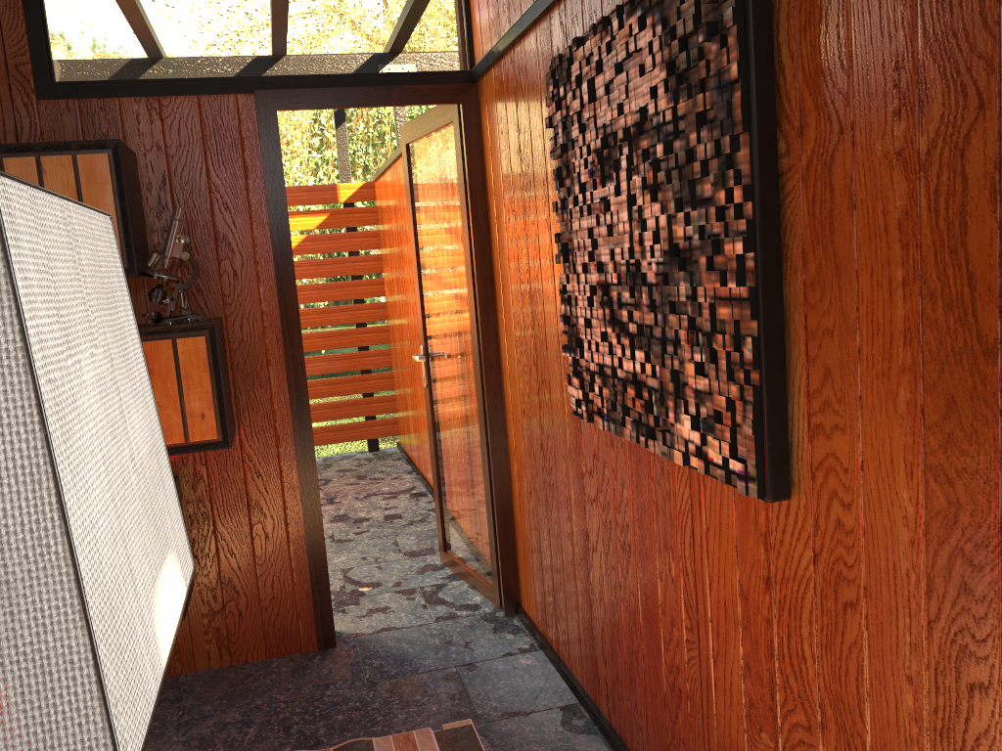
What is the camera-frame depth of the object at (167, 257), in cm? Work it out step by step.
Opposite edges: (176, 206), (185, 324)
Physical size parallel to the image plane: about 35.8 cm
Apparent size = sqrt((185 - 176)^2 + (324 - 206)^2) = 118 px
Focal length: about 870 px
Distance = focal length * physical size / apparent size = 870 * 35.8 / 118 = 263.9 cm
